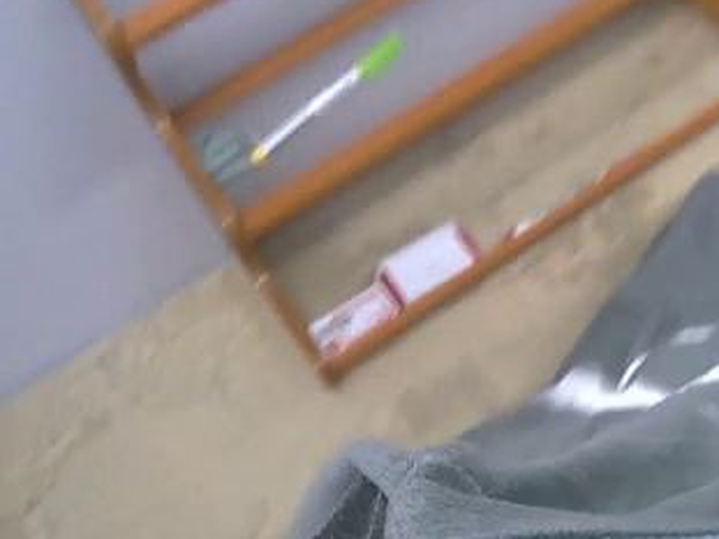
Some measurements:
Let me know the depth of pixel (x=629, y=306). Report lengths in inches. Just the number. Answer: 24.7
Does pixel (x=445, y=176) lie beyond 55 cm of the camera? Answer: Yes
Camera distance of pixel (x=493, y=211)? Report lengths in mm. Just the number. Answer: 761
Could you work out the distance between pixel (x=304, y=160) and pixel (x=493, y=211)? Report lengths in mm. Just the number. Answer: 177
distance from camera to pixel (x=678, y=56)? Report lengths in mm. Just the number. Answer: 805
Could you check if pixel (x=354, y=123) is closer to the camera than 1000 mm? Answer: Yes
